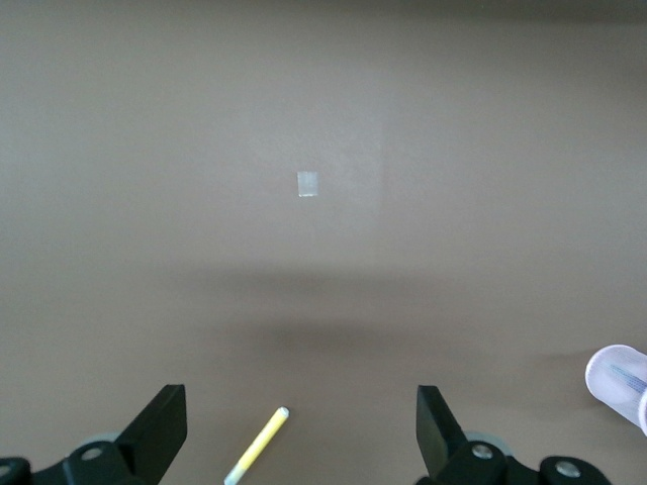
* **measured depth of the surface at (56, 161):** 48.8 centimetres
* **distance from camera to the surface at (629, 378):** 46.1 centimetres
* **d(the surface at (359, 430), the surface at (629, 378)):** 33.5 centimetres
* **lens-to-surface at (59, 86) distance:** 47.9 centimetres
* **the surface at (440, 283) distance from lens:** 50.6 centimetres
